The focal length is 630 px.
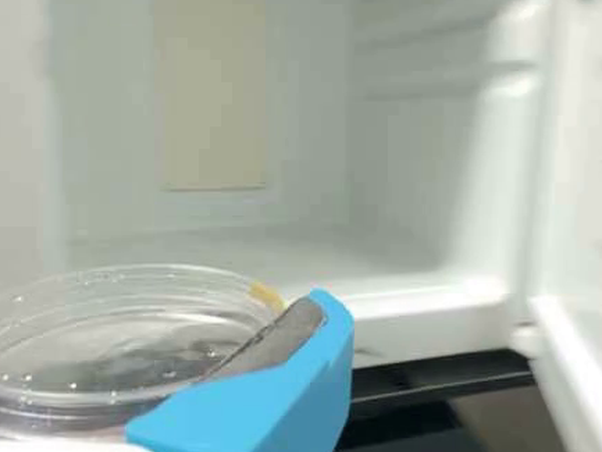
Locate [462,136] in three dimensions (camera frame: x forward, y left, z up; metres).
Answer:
(0.437, -0.112, 0.062)

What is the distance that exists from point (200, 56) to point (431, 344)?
1.073 feet

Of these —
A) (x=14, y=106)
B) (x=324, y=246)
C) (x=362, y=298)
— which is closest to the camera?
(x=14, y=106)

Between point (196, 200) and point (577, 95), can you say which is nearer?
point (577, 95)

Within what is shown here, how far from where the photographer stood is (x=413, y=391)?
1.220 feet

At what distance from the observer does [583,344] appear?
1.044 feet

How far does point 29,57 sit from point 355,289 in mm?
229

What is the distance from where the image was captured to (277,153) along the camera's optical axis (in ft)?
1.952

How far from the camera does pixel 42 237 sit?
0.301 metres

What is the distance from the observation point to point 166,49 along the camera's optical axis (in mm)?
550

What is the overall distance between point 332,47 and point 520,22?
0.237 m

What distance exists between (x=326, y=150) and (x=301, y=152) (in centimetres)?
2.5

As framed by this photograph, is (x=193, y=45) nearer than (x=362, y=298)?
No

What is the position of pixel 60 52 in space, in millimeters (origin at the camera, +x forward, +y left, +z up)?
(530, 199, 144)

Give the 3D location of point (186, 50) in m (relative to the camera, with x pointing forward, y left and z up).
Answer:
(0.554, 0.099, 0.152)

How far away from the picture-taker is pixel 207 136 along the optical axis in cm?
57.5

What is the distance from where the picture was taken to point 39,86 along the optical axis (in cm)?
29.2

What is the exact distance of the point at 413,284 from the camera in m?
0.423

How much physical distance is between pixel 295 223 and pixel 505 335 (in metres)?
0.255

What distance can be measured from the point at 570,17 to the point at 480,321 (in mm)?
186

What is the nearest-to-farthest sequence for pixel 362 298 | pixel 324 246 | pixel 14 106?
pixel 14 106, pixel 362 298, pixel 324 246

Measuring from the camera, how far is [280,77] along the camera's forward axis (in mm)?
580

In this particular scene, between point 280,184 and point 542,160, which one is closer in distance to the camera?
point 542,160
